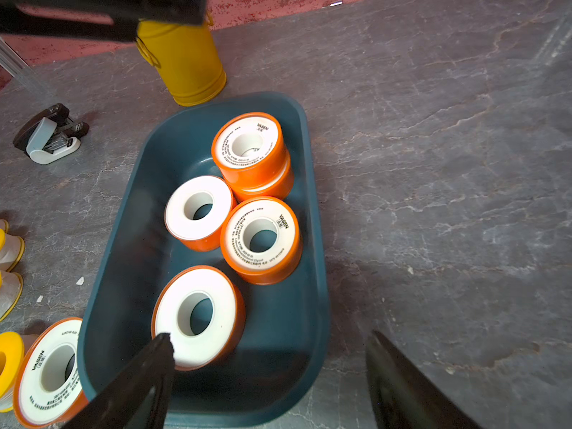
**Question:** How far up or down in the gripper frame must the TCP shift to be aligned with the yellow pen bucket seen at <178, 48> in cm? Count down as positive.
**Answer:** -12.3

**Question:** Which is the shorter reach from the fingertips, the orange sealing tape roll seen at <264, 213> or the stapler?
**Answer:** orange sealing tape roll

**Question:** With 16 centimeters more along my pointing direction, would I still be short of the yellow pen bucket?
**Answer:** yes

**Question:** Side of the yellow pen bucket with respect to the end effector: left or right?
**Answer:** left

